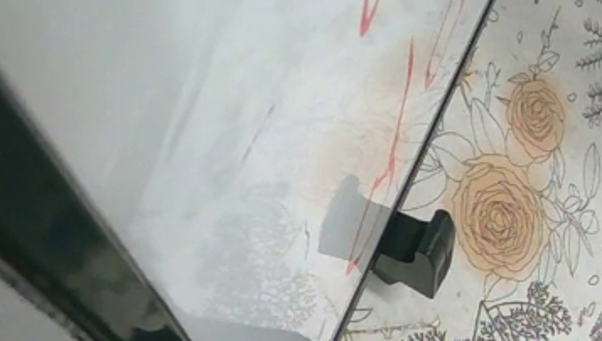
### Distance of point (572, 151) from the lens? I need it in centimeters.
26 cm

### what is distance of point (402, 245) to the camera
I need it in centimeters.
19 cm

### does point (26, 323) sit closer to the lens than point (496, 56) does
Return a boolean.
true

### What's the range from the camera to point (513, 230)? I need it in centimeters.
24 cm

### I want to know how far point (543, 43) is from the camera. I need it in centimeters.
27 cm

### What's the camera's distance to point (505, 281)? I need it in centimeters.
23 cm

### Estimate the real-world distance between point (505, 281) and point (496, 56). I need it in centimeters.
8 cm

